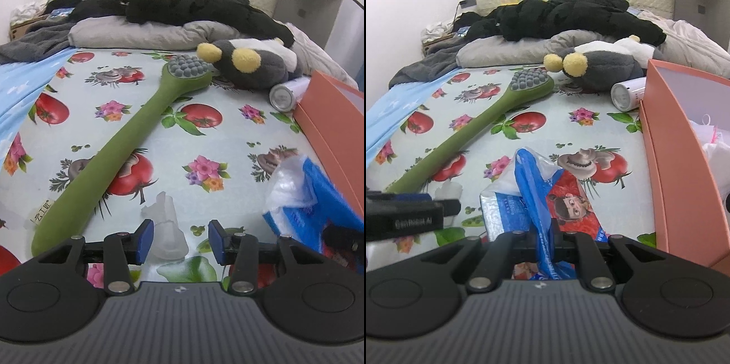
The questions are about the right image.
The spot at pixel 542,57 or the spot at pixel 457,221, farther from camera? Answer in a sentence.
It's the spot at pixel 542,57.
Of the tissue pack near 566,207 and the spot at pixel 612,77, which is a longer way from the camera? Answer in a sentence.
That would be the spot at pixel 612,77.
For this photo, is the spot at pixel 446,294 or the orange box near 678,168 closer to the camera? Answer in a sentence.
The spot at pixel 446,294 is nearer the lens.
Do you think the spot at pixel 569,179 or the spot at pixel 668,63 is closer to the camera? Answer in a sentence.
The spot at pixel 569,179 is in front.
What distance separates the spot at pixel 501,253 from the camera? Answer in a sentence.
I'd estimate 0.082 meters.
